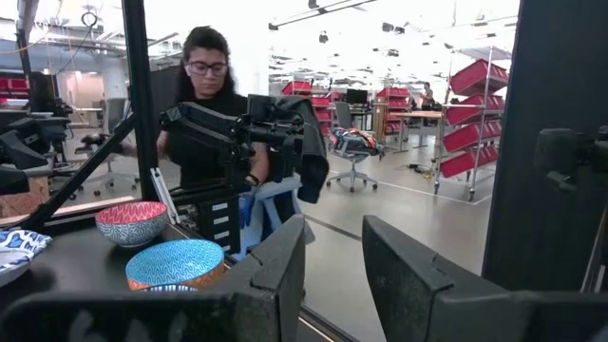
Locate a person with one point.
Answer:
[204,102]

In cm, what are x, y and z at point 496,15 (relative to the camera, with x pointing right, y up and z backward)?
(266.7, 223.3, -427.9)

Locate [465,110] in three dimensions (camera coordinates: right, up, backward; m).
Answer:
(1.880, 0.753, -3.612)

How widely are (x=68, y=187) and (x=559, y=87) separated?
1248 mm

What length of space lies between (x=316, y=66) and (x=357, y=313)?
171.75 inches

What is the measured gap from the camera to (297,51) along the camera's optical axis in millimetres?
5085

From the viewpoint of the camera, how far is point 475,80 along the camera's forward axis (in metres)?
3.461

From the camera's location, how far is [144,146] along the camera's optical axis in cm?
70.9

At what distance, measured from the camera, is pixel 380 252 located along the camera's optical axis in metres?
0.086

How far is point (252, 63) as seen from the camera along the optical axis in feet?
15.085

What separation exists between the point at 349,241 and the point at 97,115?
3849mm

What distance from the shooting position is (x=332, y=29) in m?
4.982

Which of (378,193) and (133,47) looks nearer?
(133,47)

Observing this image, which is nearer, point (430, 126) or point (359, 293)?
point (359, 293)

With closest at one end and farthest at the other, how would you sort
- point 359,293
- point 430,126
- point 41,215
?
1. point 41,215
2. point 359,293
3. point 430,126

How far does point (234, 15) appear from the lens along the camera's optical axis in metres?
4.411

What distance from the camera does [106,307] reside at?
0.036 meters

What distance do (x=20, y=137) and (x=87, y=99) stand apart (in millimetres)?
4660
